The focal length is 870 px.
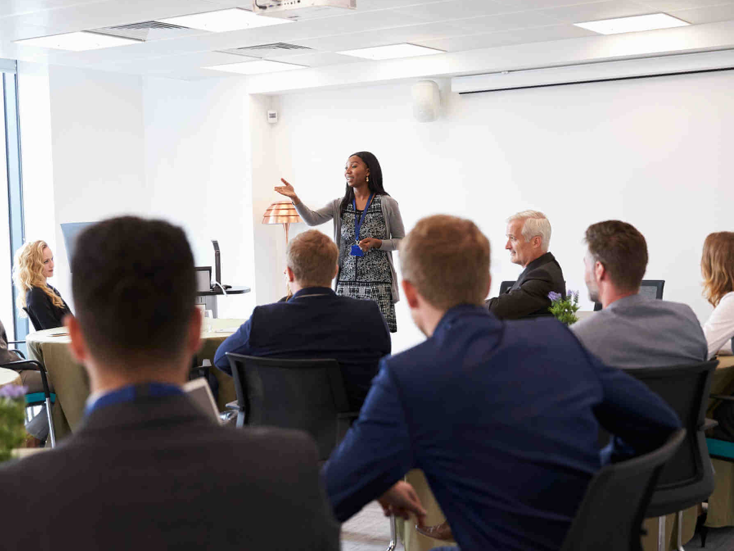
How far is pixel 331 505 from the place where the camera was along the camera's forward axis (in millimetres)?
1553

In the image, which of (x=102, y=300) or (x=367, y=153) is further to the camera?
(x=367, y=153)

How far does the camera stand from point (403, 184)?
8.93 m

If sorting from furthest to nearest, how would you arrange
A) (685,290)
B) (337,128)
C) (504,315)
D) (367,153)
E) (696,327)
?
(337,128) > (685,290) > (367,153) > (504,315) > (696,327)

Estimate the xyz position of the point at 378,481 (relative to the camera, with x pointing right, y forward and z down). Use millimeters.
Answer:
(21, 1558, 368)

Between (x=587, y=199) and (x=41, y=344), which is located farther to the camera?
(x=587, y=199)

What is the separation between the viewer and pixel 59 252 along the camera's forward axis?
863cm

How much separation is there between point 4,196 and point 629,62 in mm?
6134

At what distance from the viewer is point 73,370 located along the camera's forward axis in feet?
15.6

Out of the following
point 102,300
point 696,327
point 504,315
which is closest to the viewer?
point 102,300

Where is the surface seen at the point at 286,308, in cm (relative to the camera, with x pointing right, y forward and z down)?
(-30, 319, 12)

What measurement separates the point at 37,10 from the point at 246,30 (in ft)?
5.21

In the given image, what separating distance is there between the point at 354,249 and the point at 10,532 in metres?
4.74

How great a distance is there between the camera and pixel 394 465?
1557 mm

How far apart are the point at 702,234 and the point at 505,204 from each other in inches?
71.2

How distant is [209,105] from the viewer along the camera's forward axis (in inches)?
373

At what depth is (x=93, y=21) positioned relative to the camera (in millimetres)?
6162

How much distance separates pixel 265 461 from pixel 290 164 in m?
8.67

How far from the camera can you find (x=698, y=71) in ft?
24.4

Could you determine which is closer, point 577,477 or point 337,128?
point 577,477

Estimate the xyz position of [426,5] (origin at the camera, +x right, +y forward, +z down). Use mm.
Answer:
(414, 6053, -1865)

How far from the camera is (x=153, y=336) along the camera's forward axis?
113 centimetres

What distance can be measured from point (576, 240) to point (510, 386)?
6745 millimetres
